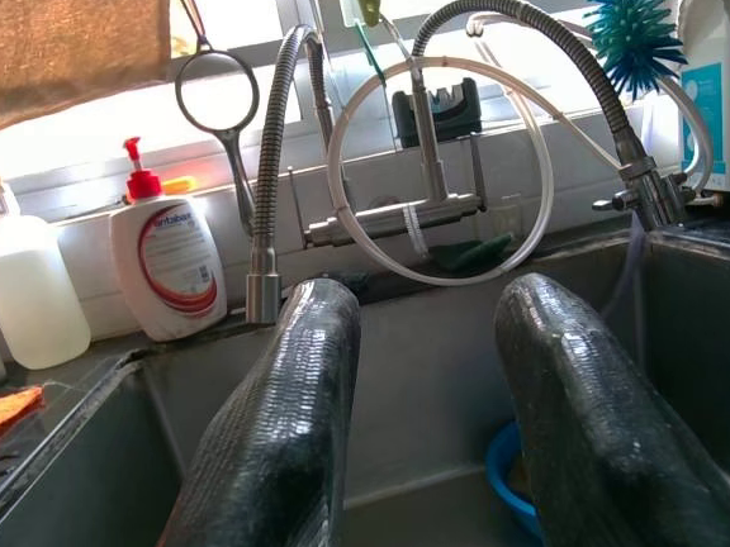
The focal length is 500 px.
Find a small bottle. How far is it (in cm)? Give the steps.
Pixel: (165, 252)
Endpoints: (125, 140), (190, 334)
Size in pixels = √((190 − 125)² + (334 − 140)²) = 205 px
True size ≈ 18.9 cm
Depth = focal length × true size ÷ size in pixels = 500 × 18.9 ÷ 205 = 46.1 cm
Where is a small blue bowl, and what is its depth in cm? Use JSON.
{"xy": [499, 455], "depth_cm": 50.8}
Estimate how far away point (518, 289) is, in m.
0.097
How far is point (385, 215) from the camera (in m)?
0.498
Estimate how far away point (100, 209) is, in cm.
54.9
